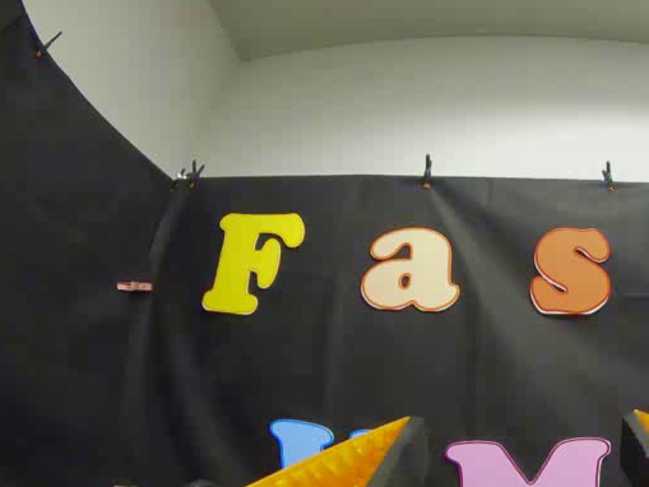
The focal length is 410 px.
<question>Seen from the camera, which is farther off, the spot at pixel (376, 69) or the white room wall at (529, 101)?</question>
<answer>Looks like the spot at pixel (376, 69).</answer>
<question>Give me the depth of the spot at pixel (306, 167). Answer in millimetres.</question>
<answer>Around 1594 millimetres.</answer>
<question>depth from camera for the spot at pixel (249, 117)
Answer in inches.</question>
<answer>Roughly 75.7 inches from the viewpoint.</answer>
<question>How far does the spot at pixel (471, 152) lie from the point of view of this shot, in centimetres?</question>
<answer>Looks like 132.9 centimetres.</answer>
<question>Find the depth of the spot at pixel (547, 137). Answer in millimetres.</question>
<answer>Roughly 1237 millimetres from the viewpoint.</answer>
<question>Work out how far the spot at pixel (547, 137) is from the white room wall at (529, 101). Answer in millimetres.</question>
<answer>It comes to 229 millimetres.</answer>
